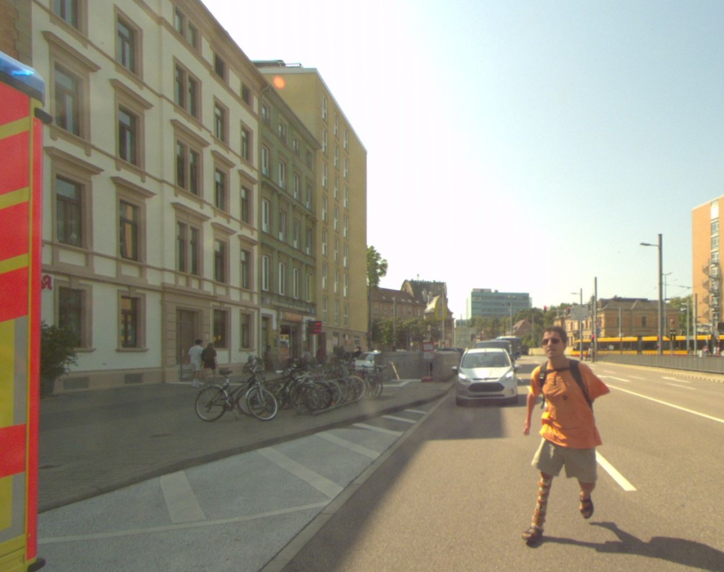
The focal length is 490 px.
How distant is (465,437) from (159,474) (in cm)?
486

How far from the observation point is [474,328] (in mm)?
60791

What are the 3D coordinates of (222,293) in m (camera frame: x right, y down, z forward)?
(-6.56, 0.53, 27.45)

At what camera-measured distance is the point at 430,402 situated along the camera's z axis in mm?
14365

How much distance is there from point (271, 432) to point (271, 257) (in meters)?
24.1

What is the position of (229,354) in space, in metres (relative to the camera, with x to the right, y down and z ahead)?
(-6.41, 3.61, 27.46)

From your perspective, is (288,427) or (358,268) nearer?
(288,427)

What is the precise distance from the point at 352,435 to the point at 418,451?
205 centimetres

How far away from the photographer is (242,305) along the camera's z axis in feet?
93.6

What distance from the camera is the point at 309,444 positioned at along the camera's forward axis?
28.2ft

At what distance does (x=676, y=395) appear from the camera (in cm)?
1370

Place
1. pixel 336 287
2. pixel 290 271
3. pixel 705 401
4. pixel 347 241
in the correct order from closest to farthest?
1. pixel 705 401
2. pixel 290 271
3. pixel 336 287
4. pixel 347 241

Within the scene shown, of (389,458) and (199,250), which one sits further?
(199,250)

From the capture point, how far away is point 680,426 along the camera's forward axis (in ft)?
26.8

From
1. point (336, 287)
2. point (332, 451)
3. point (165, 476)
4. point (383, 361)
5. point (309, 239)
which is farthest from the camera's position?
point (336, 287)

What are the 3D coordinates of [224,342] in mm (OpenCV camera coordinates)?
(-6599, 3012, 27495)

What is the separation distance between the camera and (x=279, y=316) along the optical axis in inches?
1311

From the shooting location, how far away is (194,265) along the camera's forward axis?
84.6ft

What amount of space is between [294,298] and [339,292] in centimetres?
996

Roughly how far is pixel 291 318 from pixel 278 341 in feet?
6.81

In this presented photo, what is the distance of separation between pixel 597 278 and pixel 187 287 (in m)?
40.3

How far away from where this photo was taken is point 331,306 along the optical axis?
42667mm
